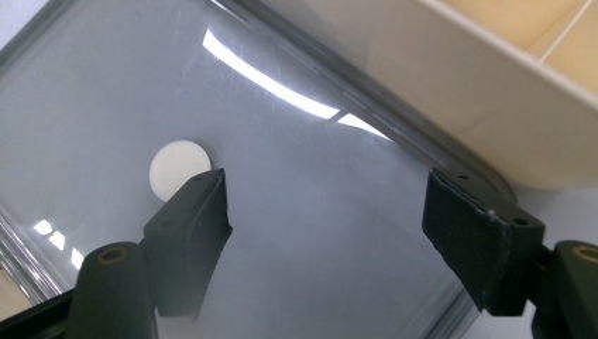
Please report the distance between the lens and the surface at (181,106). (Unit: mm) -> 178 millimeters
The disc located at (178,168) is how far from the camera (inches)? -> 6.6 inches
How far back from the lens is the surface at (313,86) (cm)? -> 17.0 centimeters
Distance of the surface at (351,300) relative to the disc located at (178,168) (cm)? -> 11.3 centimeters
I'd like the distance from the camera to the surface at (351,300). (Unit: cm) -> 14.9 centimeters
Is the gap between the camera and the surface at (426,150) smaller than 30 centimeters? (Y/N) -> Y
